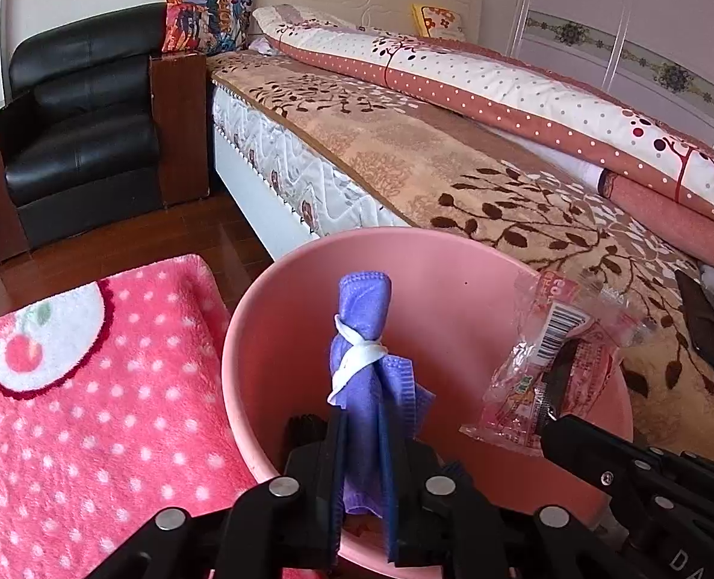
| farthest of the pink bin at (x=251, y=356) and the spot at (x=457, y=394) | The spot at (x=457, y=394) |
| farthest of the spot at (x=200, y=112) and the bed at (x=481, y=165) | The spot at (x=200, y=112) |
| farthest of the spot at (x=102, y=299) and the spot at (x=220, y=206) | The spot at (x=220, y=206) |
